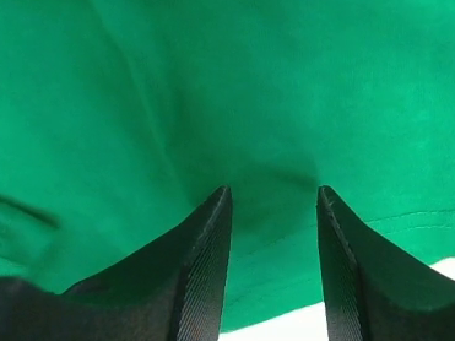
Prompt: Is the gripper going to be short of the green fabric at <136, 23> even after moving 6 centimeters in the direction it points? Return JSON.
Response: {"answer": false}

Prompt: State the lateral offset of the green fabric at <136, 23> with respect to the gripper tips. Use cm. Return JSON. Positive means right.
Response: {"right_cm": -3.6}

